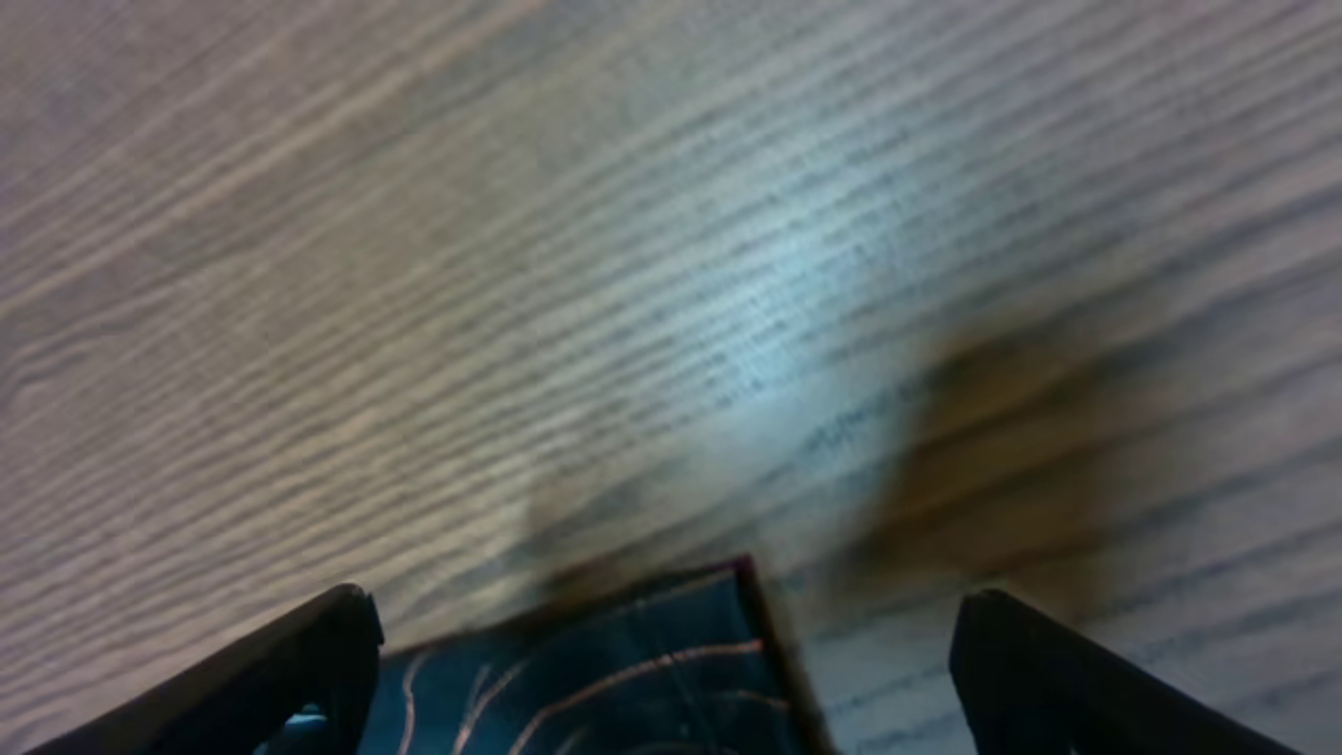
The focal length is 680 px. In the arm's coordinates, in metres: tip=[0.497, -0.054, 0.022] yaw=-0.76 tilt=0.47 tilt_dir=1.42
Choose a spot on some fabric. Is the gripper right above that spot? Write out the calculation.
Fabric: at (644, 674)
Spot straight below the gripper: (707, 566)
Error right in the image ≈ -0.010 m
Error up in the image ≈ -0.021 m
Image right, in the arm's axes = (cos(yaw), sin(yaw)) = (cos(-0.76), sin(-0.76)) = (0.725, -0.689)
Image up, in the arm's axes = (-sin(yaw), cos(yaw)) = (0.689, 0.725)
Move = error right · image right + error up · image up = -0.010 · (0.725, -0.689) + (-0.021) · (0.689, 0.725) = (-0.022, -0.008) m
Goal = tip + move = (0.497, -0.054) + (-0.022, -0.008) = (0.475, -0.062) m
Length of the move = √((-0.022)² + (-0.008)²) = 0.023 m
Lined up (within 0.02 m)? 0.023 ≥ 0.02, so no
